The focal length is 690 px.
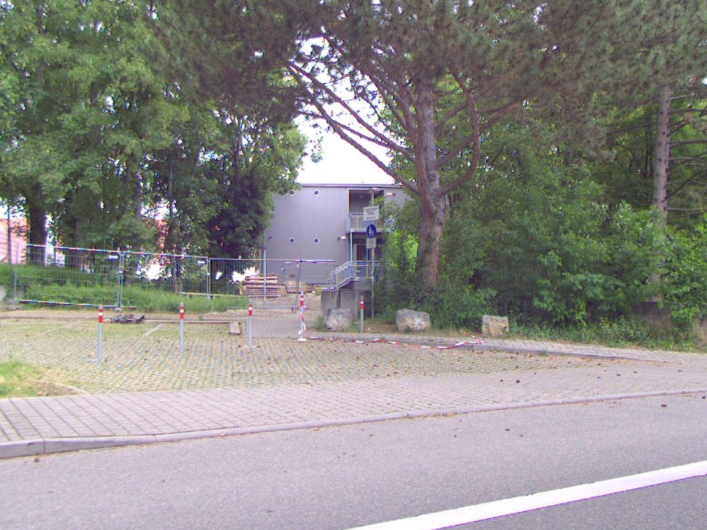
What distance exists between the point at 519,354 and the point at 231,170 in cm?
2838

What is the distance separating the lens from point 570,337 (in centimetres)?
1689

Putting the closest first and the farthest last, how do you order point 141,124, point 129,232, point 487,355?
point 487,355 → point 141,124 → point 129,232

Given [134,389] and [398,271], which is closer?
[134,389]

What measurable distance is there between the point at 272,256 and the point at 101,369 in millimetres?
39179

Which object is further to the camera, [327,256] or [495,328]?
[327,256]

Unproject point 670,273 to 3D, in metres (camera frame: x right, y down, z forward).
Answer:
(7.22, 0.21, 16.38)

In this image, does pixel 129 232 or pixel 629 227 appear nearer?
pixel 629 227

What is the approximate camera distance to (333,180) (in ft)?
164

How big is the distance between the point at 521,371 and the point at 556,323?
7.21 metres

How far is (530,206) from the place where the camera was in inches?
755

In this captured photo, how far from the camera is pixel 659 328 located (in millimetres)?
16692

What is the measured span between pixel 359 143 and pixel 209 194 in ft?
74.2

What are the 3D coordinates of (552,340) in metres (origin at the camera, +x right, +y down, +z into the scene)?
(4.38, 1.61, 15.63)

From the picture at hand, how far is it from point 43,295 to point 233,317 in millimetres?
7601

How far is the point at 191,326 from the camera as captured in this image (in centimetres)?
1727

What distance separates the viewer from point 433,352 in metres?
13.8

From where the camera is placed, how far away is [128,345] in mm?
13010

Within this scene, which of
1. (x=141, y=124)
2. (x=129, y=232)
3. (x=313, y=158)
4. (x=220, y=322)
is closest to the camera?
(x=220, y=322)

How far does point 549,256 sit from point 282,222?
111ft

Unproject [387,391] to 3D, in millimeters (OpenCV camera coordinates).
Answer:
(439, 1632, 9293)

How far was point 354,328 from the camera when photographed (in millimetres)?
17029

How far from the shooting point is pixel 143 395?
319 inches
